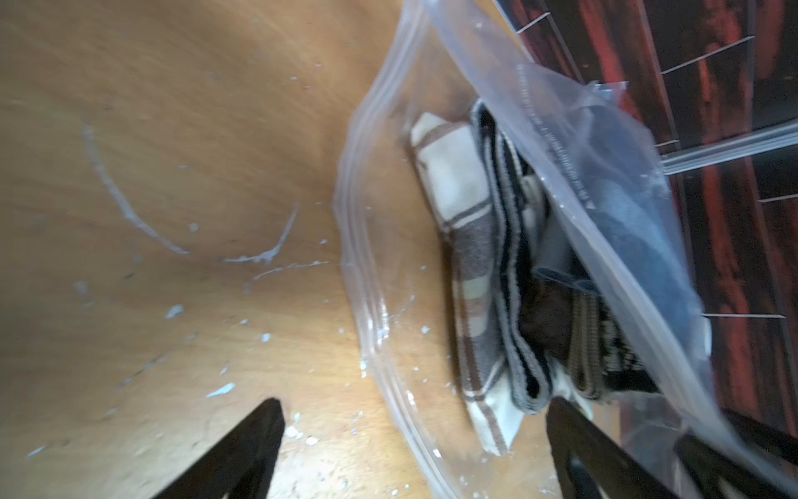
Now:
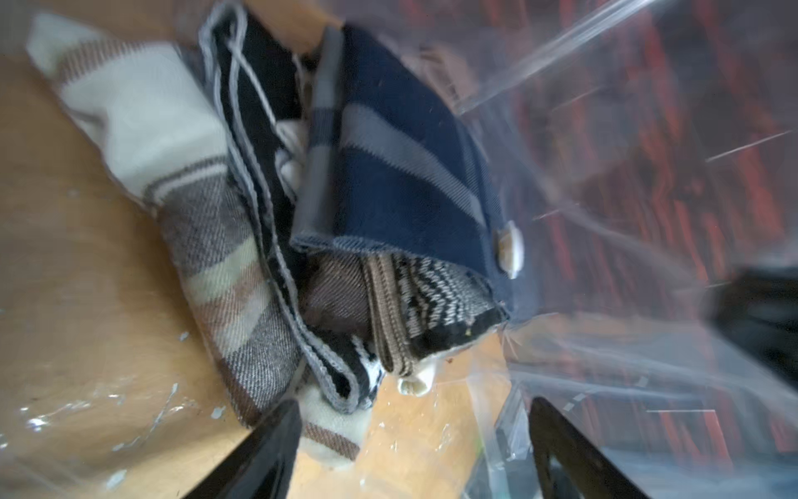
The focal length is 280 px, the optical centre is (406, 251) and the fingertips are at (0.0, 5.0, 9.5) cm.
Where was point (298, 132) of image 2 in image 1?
[536, 184]
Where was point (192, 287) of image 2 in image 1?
[466, 286]
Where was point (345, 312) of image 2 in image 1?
[552, 332]
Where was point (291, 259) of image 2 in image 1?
[521, 280]
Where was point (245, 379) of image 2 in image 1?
[478, 355]
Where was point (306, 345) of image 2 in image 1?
[511, 345]
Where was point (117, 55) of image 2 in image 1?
[449, 131]
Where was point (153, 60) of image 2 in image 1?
[461, 134]
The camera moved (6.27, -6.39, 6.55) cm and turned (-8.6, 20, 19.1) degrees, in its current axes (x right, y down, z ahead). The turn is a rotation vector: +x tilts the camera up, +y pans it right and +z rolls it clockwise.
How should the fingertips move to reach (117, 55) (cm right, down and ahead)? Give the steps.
Same point in image 1: (449, 131)
Lens distortion: small
Without the rotation = (449, 131) rotated by (8.6, -20, -19.1) degrees = (296, 81)
Shift in x = 296 - 117 = 179 px
Pixels from centre = 296 - 406 = -110 px
Depth = (focal length * move right - pixels from centre * move ahead) / shift = (280 * 6.27 - (-110) * 6.55) / 179 = (1755.6 - (-720.5)) / 179 = 2476.1 / 179 = 13.8 cm
Right of the camera ≈ -14.3 cm
Down from the camera ≈ -9.0 cm
Offset = (right, down, depth) - fingertips = (-14.3, -9.0, 13.8) - (0.0, 5.0, 9.5) = (-14.3, -14.0, 4.3) cm
If I closed now, would that point be between the fingertips? no
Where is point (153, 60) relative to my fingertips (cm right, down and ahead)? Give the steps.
Same point in image 1: (461, 134)
Lens distortion: small
Without the rotation = (461, 134) rotated by (8.6, -20, -19.1) degrees = (311, 83)
Shift in x = 311 - 153 = 158 px
Pixels from centre = 311 - 406 = -95 px
Depth = (focal length * move right - pixels from centre * move ahead) / shift = (280 * 6.27 - (-95) * 6.55) / 158 = (1755.6 - (-622.25)) / 158 = 2377.85 / 158 = 15.0 cm
Right of the camera ≈ -13.6 cm
Down from the camera ≈ -9.6 cm
Offset = (right, down, depth) - fingertips = (-13.6, -9.6, 15.0) - (0.0, 5.0, 9.5) = (-13.6, -14.6, 5.5) cm
If I closed now, would that point be between the fingertips? no
